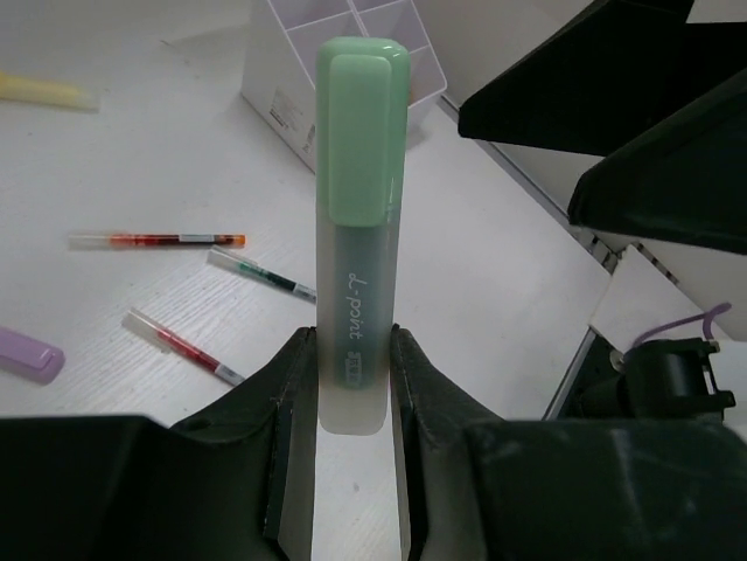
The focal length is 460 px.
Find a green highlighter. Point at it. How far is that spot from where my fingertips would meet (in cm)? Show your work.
Where the fingertips would meet: pixel (358, 337), depth ~ 14.9 cm
Green highlighter: pixel (362, 73), depth ~ 10.7 cm
Forward = object depth - fingertip depth = 10.7 - 14.9 = -4.2 cm
Right of the fingertips ~ 0.2 cm
Down from the fingertips ~ -6.6 cm
Straight-line distance = sqrt(forward**2 + right**2 + down**2) = sqrt((-4.2)**2 + 0.2**2 + (-6.6)**2) = 7.8 cm
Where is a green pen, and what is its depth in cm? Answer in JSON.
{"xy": [222, 257], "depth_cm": 41.1}
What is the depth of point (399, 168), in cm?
11.8
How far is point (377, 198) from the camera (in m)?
0.117
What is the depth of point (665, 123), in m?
0.087
